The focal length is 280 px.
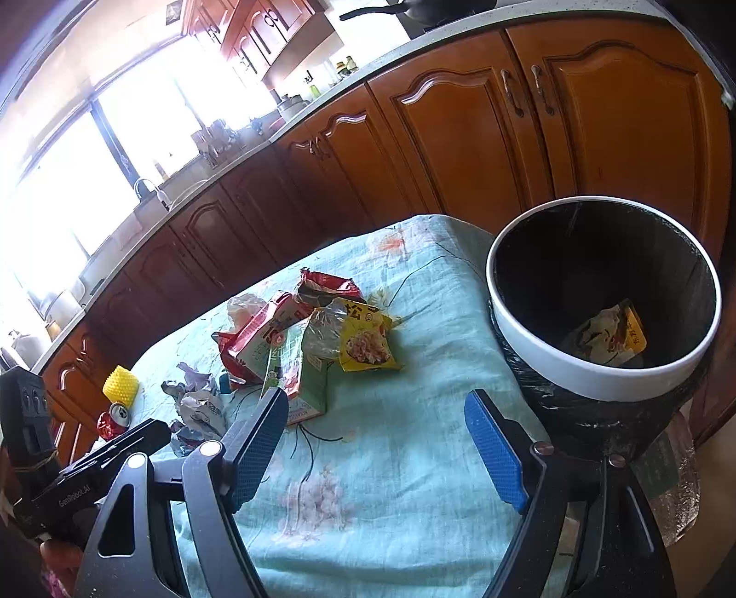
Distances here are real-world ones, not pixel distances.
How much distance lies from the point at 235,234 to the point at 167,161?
95.8 cm

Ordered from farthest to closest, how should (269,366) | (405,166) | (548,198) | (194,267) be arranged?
(194,267)
(405,166)
(548,198)
(269,366)

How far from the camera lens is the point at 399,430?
0.164 metres

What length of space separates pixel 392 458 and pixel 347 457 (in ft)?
0.104

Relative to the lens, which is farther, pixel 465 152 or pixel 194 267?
pixel 194 267

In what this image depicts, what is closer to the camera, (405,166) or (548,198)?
(548,198)

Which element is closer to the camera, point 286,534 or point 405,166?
point 286,534

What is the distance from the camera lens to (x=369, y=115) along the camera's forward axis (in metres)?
0.734

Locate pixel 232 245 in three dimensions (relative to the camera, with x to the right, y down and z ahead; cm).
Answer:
(-78.1, -38.9, 139.6)

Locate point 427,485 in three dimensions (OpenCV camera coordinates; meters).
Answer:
(0.029, 0.091, 0.131)

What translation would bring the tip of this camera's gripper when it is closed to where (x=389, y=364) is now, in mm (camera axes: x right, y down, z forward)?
(11, -1, 73)

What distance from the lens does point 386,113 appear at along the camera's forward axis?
685 millimetres

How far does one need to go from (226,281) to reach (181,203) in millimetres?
522

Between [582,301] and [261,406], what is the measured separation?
0.318 m

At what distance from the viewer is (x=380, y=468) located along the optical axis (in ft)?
0.496

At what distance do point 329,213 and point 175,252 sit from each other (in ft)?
2.894

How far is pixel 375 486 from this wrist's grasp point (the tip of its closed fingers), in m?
0.064

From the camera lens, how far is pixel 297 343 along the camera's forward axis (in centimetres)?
22.9

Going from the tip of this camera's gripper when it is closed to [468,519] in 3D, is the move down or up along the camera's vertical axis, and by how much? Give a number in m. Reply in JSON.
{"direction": "down", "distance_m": 0.063}

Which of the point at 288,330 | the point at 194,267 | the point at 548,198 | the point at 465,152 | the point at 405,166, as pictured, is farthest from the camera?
the point at 194,267

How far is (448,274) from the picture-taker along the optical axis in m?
0.250

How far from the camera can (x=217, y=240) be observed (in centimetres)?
134.1

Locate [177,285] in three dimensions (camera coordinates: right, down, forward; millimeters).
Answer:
(-1076, -164, 1280)

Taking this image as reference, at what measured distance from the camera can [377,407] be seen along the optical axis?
184 mm

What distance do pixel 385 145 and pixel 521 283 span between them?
77.9cm

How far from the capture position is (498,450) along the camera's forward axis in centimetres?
7.9

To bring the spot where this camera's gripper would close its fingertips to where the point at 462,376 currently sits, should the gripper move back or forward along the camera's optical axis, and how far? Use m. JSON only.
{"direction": "forward", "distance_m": 0.038}
